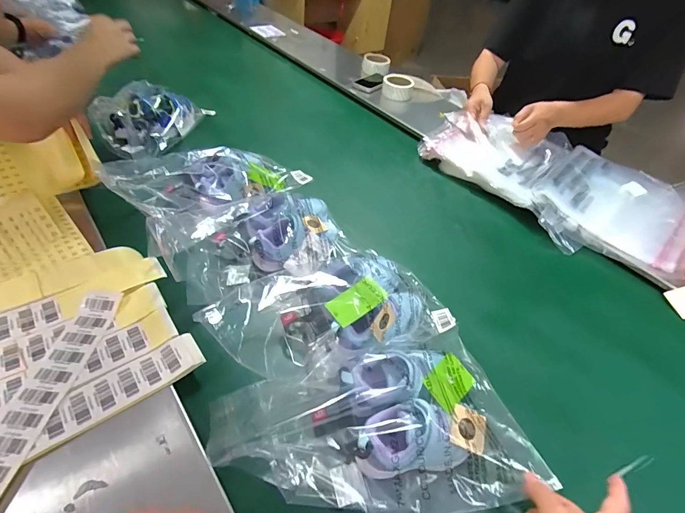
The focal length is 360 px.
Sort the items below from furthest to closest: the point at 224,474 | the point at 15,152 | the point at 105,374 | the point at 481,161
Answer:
the point at 481,161 → the point at 15,152 → the point at 105,374 → the point at 224,474

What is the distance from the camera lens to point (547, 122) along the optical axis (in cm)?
85.2

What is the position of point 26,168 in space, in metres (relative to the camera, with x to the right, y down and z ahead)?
(-0.544, -0.152, 0.626)

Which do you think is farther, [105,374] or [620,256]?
[620,256]

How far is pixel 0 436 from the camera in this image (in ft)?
1.226

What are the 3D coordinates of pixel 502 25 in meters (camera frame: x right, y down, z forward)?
(0.471, -0.679, 1.067)

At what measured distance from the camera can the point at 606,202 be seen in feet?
2.462

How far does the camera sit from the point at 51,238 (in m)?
0.562

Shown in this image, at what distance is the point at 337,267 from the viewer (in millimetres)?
543

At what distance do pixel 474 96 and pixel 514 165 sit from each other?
0.206 meters

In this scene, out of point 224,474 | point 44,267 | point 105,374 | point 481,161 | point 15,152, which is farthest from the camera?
point 481,161

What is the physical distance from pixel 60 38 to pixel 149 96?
515 mm

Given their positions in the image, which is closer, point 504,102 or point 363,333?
point 363,333

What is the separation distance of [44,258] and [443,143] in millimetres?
819

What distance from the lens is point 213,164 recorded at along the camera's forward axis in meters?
0.676

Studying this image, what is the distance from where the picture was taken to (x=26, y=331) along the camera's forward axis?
46.0 centimetres

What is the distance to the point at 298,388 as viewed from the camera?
45.6 centimetres

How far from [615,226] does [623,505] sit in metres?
0.545

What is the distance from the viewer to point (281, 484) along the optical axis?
1.269ft

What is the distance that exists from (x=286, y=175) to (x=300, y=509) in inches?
21.29

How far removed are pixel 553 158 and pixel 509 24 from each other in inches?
18.49

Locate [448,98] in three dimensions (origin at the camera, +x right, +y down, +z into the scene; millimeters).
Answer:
(346, -517, 1191)
